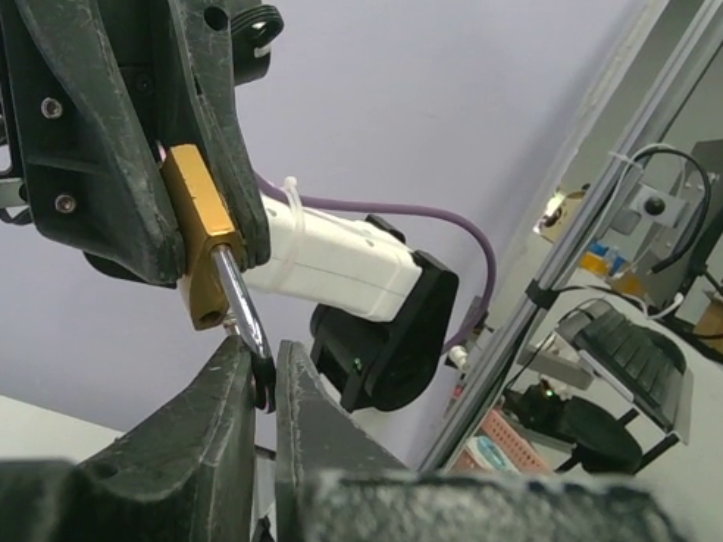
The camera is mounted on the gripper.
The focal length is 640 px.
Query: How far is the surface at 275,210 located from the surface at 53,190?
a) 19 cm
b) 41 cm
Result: a)
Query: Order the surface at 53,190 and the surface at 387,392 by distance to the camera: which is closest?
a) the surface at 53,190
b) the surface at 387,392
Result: a)
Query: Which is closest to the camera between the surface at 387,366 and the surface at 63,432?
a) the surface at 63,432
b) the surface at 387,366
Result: b)
